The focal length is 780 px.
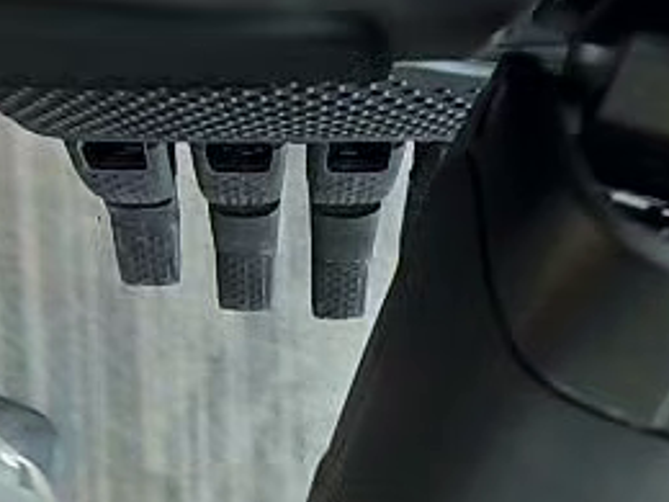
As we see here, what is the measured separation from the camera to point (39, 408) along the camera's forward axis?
57.8 centimetres

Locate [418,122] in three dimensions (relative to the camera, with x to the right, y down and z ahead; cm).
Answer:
(1.0, -1.5, 9.2)

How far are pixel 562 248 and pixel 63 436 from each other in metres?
0.587

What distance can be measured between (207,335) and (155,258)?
468 millimetres

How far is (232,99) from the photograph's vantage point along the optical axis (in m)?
0.082

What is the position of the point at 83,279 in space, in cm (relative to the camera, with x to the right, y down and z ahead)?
(-19.4, 2.3, 59.2)

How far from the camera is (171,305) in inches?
24.20

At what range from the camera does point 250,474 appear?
0.635 m

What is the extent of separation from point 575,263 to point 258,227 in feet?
0.392

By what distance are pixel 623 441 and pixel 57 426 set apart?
582mm

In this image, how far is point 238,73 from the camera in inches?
2.53

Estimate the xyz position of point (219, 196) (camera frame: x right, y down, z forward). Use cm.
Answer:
(-2.4, -1.1, 15.9)

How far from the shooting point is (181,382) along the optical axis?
2.017 feet

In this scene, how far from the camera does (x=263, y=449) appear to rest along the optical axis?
0.640m

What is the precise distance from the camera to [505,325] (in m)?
0.061

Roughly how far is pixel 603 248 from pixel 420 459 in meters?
0.025

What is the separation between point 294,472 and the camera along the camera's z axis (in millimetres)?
650

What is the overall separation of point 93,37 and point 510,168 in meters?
0.033
